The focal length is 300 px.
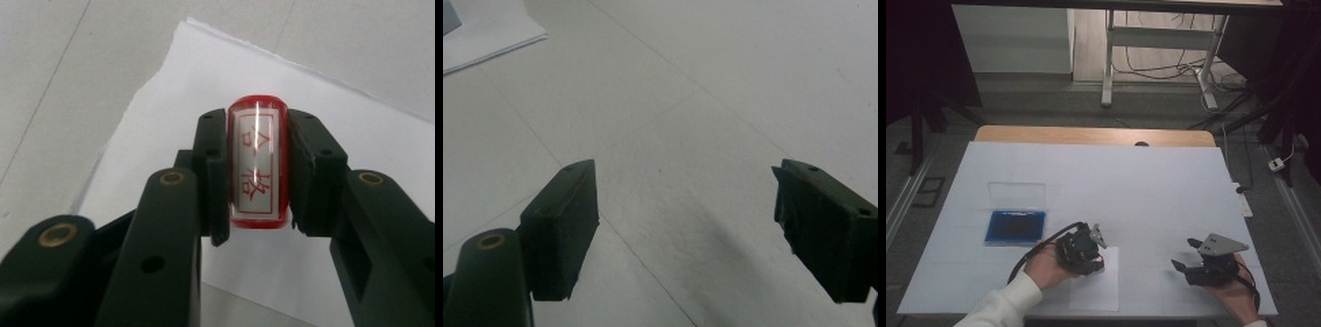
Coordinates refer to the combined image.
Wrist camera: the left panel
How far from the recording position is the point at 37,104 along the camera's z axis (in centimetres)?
14.0

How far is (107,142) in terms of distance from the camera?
13.8 cm

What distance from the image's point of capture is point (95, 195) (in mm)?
135

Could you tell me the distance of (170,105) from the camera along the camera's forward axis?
138 millimetres

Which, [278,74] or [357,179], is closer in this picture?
[357,179]

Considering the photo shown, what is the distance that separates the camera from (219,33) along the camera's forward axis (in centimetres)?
14.2

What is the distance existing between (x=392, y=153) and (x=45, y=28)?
0.572 feet

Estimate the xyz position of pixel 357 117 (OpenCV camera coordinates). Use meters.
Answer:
(0.067, -0.022, 0.136)

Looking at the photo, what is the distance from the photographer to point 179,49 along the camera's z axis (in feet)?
0.460

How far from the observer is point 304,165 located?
8.5cm

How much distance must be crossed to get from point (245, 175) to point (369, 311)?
0.051 meters

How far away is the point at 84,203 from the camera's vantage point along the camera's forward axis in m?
0.135

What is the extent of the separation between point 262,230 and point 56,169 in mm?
97

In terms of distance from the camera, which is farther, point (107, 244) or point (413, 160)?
point (413, 160)

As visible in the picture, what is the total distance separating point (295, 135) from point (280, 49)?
0.213ft

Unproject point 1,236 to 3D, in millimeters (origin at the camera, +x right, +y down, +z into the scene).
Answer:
(-95, 32, 135)

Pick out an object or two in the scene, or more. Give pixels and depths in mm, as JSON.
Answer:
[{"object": "red stamp", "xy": [257, 163], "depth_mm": 96}]
